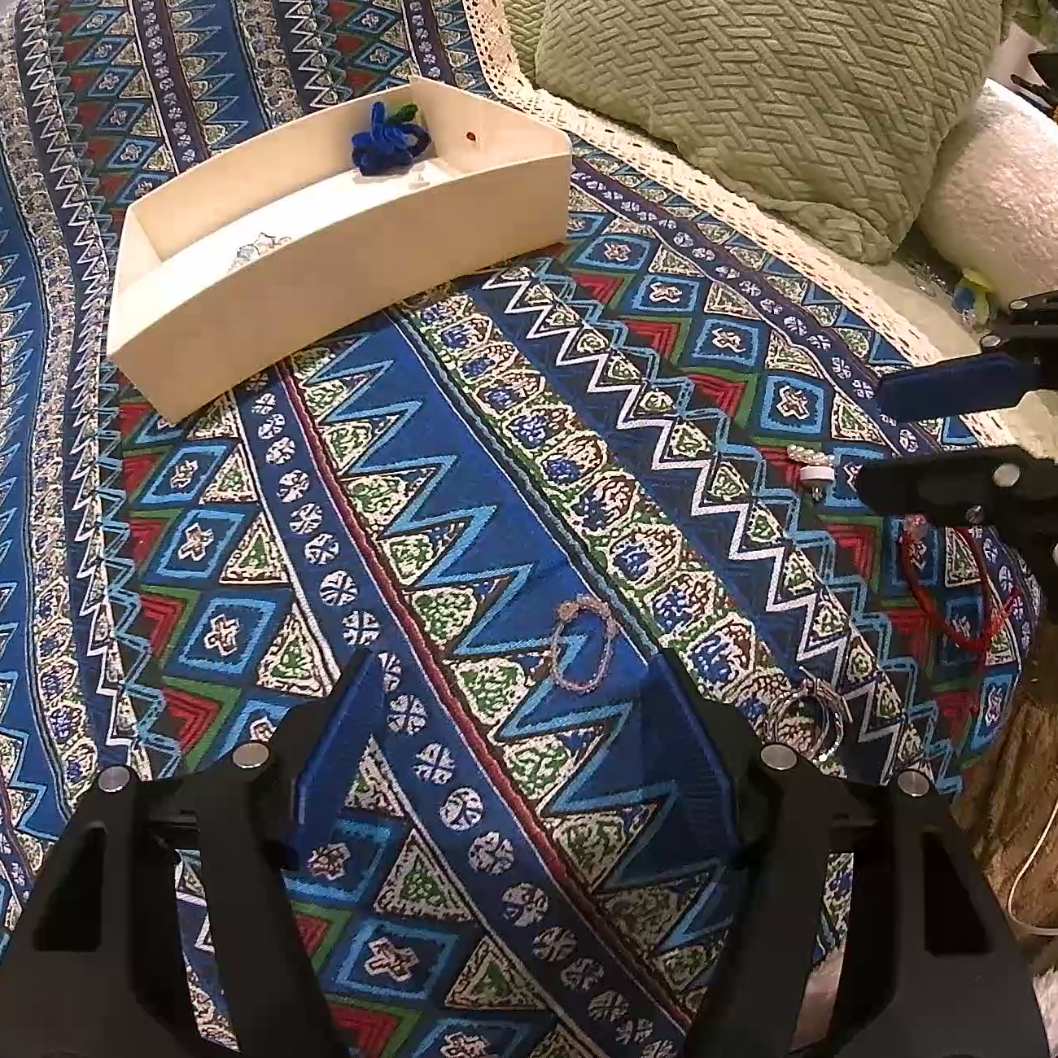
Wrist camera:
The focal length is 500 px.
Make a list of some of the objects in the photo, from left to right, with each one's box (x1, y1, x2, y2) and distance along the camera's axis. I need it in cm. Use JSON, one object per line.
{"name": "white box", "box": [107, 77, 571, 422], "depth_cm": 22.1}
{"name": "blue velvet scrunchie", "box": [352, 102, 431, 177], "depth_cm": 23.0}
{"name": "silver jewelry", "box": [732, 670, 852, 764], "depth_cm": 11.6}

